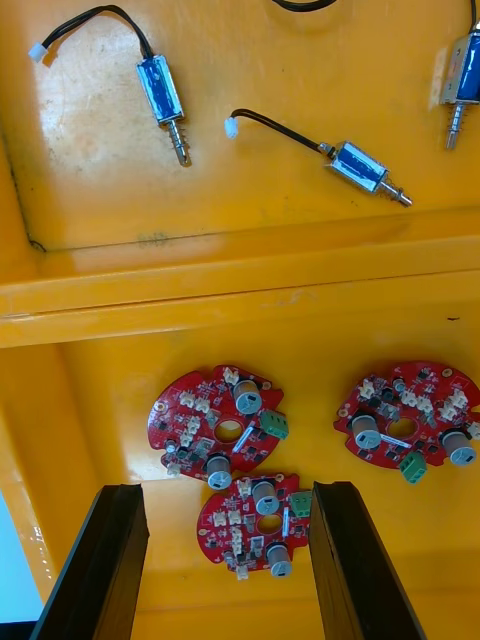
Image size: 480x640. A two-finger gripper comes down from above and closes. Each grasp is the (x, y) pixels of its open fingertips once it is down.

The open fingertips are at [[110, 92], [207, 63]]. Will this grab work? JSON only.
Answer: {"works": true}

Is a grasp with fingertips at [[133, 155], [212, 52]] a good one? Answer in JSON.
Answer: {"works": true}

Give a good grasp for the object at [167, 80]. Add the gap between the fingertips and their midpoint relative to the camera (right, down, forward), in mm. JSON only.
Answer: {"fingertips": [[139, 127], [202, 101]], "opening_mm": 37, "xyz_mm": [-32, -105, 210]}

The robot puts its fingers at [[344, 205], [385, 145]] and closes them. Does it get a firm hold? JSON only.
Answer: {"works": true}

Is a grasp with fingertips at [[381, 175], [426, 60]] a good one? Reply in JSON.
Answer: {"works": false, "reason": "finger_hits_object"}

